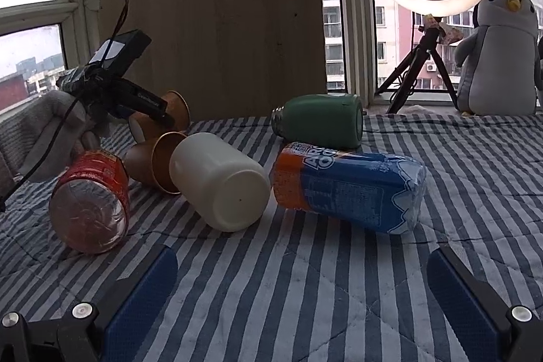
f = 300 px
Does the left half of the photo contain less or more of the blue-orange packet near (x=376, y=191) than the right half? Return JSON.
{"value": "less"}
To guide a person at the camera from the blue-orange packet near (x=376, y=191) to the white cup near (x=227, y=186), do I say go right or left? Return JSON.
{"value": "left"}
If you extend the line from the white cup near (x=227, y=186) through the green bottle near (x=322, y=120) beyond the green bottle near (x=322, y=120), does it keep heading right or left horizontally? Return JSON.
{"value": "right"}
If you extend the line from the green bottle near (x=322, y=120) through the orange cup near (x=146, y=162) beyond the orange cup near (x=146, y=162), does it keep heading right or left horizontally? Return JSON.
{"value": "left"}
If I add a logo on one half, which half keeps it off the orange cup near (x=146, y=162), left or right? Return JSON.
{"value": "right"}
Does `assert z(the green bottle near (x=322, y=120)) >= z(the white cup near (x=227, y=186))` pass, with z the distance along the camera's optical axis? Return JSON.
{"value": "yes"}
